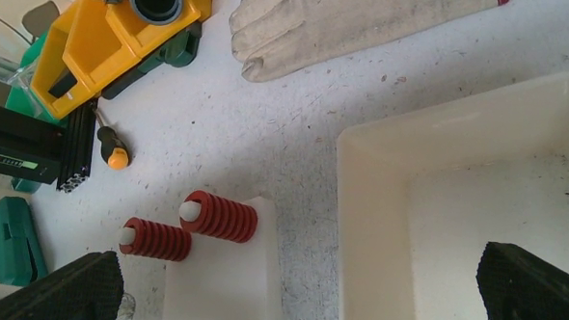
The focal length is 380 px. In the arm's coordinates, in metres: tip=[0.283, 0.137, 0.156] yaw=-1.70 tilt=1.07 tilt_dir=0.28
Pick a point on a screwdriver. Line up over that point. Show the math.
Screwdriver: pixel (115, 153)
Going straight down, the gripper lands at: (458, 298)
Gap right in the picture ≈ -0.365 m
Gap up in the picture ≈ 0.174 m
Picture right, in the arm's axes = (cos(yaw), sin(yaw)) = (cos(-1.70), sin(-1.70)) = (-0.129, -0.992)
Picture up, in the arm's axes = (-sin(yaw), cos(yaw)) = (0.992, -0.129)
Move = gap right * picture right + gap up * picture up = -0.365 * (-0.129, -0.992) + 0.174 * (0.992, -0.129) = (0.220, 0.340) m
Goal = tip + move = (0.283, 0.137) + (0.220, 0.340) = (0.503, 0.477) m
Distance to move = sqrt(0.220^2 + 0.340^2) = 0.405 m
Already lined up (within 0.02 m)? 0.405 >= 0.02, so no
